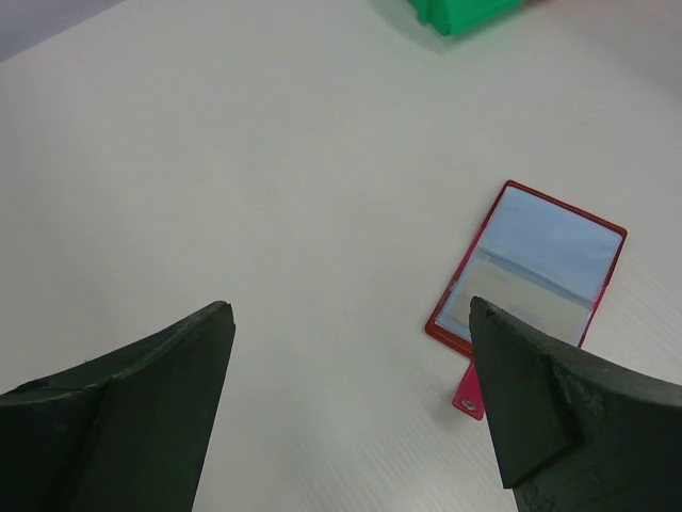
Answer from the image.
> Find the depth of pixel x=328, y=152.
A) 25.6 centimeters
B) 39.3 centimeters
B
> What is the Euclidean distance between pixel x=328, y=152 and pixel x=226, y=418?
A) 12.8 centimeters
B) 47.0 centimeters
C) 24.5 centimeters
C
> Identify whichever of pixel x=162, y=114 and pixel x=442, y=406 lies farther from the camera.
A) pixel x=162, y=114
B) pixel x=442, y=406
A
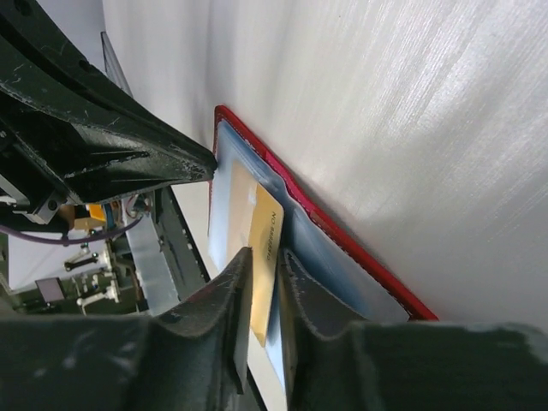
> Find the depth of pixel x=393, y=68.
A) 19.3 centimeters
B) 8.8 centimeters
B
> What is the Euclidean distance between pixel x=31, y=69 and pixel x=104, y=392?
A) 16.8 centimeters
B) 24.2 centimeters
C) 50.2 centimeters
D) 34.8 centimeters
A
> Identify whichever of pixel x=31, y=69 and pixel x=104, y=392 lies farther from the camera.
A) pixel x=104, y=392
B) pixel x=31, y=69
B
